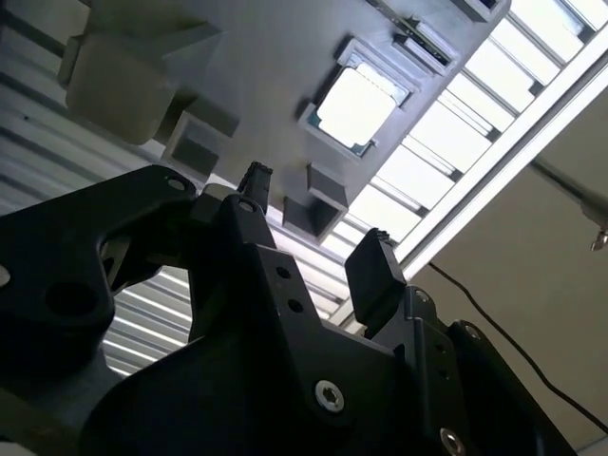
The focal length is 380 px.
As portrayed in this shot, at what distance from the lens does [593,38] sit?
24.9 centimetres

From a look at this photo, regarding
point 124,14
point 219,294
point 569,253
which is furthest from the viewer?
point 569,253

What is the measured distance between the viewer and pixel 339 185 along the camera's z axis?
289 mm

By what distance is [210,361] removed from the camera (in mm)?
67

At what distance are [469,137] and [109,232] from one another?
0.898 feet

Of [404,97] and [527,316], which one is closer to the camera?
[404,97]

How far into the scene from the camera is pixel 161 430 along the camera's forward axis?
5.3cm

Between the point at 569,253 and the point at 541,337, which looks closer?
the point at 569,253

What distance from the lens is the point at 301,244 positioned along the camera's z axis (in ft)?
1.091

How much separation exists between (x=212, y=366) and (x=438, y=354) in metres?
0.053

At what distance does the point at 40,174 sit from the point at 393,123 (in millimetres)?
275

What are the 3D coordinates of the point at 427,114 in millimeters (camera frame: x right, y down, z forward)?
(91, -83, 274)

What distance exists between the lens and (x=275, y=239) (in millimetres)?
329

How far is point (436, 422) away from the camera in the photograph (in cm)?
6.9

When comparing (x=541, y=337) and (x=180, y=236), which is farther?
(x=541, y=337)

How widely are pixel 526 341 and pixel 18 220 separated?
6.066 ft

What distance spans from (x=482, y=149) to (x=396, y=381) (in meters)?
0.255

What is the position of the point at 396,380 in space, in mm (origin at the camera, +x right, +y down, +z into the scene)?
(21, 34, 83)

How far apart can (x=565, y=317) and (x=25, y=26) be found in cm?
181.2

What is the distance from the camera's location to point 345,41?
9.50 inches

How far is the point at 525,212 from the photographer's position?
1.232 m

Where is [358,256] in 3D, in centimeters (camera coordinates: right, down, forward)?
(2.2, 1.2, 15.2)

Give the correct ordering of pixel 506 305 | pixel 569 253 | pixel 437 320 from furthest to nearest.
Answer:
pixel 506 305
pixel 569 253
pixel 437 320
